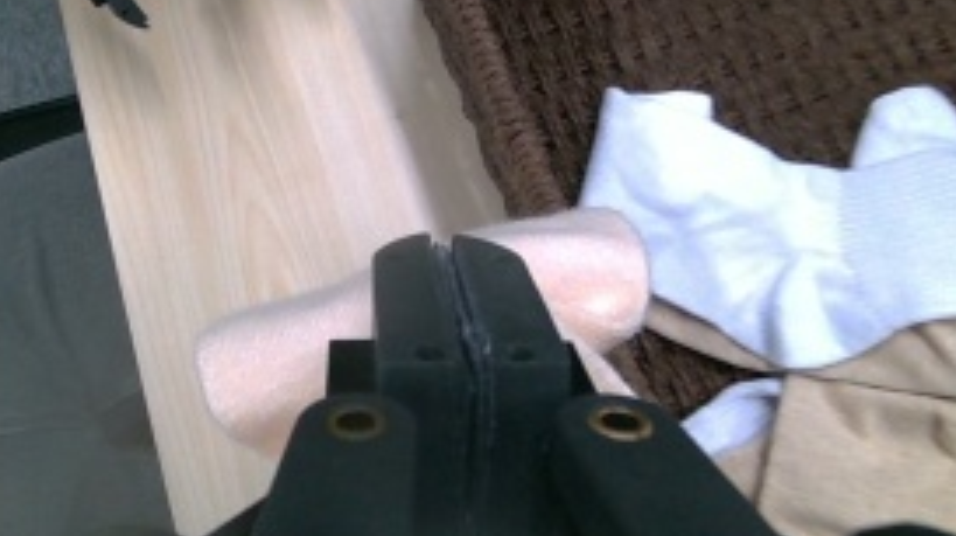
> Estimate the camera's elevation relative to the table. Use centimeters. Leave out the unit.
32.6
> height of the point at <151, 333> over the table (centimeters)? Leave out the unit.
0.0
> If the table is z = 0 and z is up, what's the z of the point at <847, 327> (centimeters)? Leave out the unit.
2.7
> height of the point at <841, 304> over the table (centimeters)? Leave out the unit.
2.6
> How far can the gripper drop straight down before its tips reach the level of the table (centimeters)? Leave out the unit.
21.6
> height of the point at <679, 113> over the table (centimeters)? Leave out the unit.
2.2
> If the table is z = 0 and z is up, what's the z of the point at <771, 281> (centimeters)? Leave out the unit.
2.1
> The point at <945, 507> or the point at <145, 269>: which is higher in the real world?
point at <945, 507>
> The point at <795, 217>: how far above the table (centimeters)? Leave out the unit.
2.0
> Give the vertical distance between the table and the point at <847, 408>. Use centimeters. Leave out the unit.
2.4
